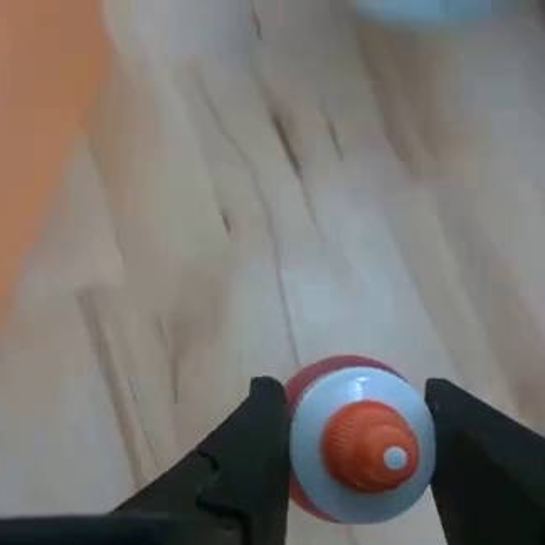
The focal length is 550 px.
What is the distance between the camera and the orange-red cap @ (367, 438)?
3.4 inches
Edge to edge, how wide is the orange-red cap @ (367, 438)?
0.6 inches
